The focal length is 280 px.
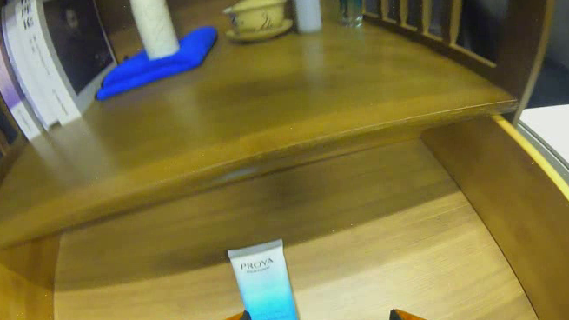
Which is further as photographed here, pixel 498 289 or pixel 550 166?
pixel 498 289

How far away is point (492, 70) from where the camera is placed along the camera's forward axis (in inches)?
7.40

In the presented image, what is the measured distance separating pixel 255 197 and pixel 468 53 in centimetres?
27.1

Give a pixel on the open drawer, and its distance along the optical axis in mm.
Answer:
[535,230], 147 mm

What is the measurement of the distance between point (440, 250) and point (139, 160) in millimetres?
255

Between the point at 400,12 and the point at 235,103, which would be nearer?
the point at 235,103

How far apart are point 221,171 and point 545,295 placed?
0.876 ft

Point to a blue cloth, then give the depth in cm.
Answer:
(157, 70), 28.8 cm

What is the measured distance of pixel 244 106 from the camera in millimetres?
204

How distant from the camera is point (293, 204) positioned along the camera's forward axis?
0.276 meters

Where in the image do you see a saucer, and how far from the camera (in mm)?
[260, 36], 318 mm

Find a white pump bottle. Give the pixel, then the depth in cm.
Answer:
(151, 12), 27.4 cm

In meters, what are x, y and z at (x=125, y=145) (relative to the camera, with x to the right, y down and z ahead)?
(-0.123, -0.017, 0.197)

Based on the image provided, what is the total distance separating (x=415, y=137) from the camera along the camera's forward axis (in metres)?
0.324

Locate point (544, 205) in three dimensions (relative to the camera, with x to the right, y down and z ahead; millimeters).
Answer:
(183, 29, 136)

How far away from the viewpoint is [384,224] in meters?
0.242

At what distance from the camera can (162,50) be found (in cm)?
31.3

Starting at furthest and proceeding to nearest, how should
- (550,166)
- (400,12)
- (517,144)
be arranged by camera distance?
1. (400,12)
2. (517,144)
3. (550,166)

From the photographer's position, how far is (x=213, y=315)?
198 millimetres

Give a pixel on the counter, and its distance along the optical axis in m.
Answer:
(240, 116), 0.194 m

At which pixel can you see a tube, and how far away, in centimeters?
[269,303], 18.7 centimeters

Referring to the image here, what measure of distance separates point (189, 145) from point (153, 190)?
41mm

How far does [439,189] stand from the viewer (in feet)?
0.861
